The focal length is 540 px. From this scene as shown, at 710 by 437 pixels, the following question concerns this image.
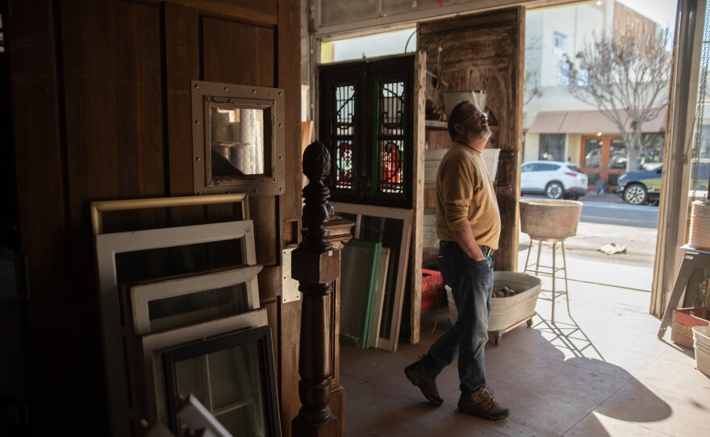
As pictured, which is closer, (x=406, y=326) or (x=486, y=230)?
(x=486, y=230)

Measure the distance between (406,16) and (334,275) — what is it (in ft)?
14.4

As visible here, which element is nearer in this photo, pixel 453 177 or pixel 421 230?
pixel 453 177

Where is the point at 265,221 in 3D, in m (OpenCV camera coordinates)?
(-0.38, 0.01, 2.32)

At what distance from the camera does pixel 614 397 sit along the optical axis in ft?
11.1

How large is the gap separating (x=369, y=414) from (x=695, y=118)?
371 centimetres

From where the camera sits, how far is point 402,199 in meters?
4.30

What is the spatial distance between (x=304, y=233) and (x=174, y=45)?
0.86 meters

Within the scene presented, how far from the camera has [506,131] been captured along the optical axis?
507cm

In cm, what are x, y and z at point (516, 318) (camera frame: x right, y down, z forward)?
(128, 80, 428)

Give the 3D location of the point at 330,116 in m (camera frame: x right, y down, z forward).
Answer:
(-0.22, -0.90, 4.74)

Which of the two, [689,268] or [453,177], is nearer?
[453,177]

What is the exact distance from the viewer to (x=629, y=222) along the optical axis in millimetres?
11719

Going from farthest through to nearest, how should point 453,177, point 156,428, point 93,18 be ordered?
point 453,177 > point 93,18 > point 156,428

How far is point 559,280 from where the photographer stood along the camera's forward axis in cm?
632

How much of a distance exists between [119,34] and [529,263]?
6.25 meters

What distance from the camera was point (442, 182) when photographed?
3.14 metres

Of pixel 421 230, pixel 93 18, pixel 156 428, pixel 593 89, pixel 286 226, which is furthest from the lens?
pixel 593 89

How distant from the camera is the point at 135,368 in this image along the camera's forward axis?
176cm

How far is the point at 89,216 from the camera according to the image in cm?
180

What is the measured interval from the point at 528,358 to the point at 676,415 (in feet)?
3.47

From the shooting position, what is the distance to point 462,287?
305 cm

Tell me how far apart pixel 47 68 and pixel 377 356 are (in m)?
3.08
